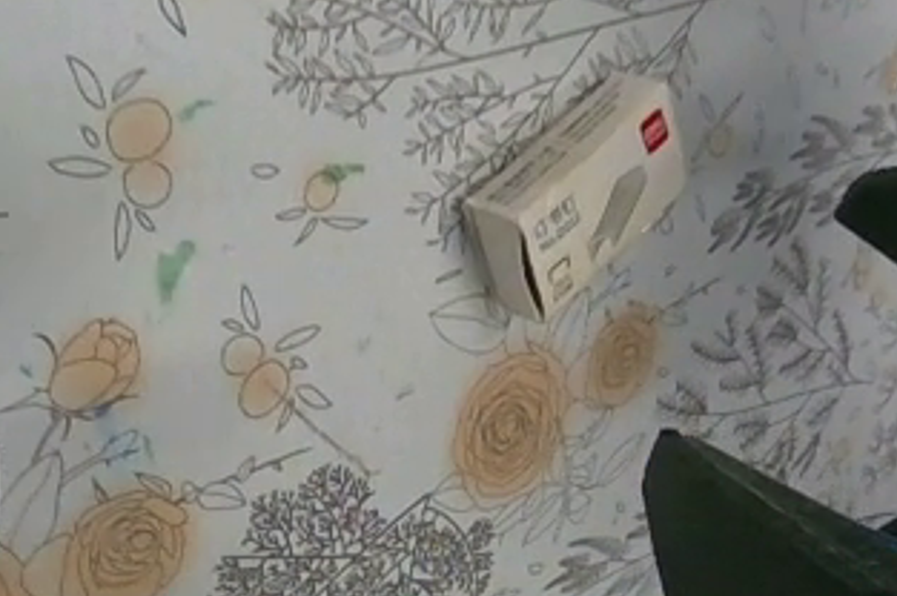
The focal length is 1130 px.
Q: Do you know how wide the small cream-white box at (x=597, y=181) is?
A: around 0.032 metres
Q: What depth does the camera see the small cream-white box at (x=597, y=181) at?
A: around 0.248 metres
